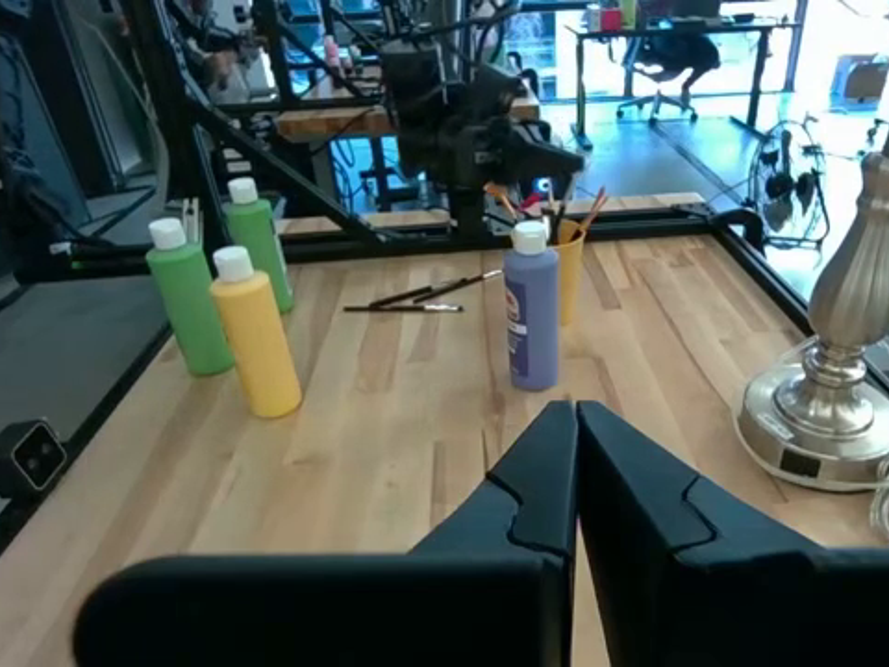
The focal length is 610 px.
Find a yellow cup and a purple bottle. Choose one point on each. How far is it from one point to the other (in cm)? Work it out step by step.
Yellow cup: pixel (575, 243), depth ≈ 63.3 cm
Purple bottle: pixel (528, 262), depth ≈ 52.7 cm
Gap across the image ≈ 5.8 cm
Depth gap = 63.3 − 52.7 = 10.6 cm
Straight-line distance = √(gap across the image² + depth gap²) = √(5.8² + 10.6²) = 12.1 cm
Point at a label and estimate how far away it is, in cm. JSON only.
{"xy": [517, 297], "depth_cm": 54.5}
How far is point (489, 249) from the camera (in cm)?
89.2
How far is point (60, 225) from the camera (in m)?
0.84
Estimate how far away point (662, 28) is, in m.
3.80
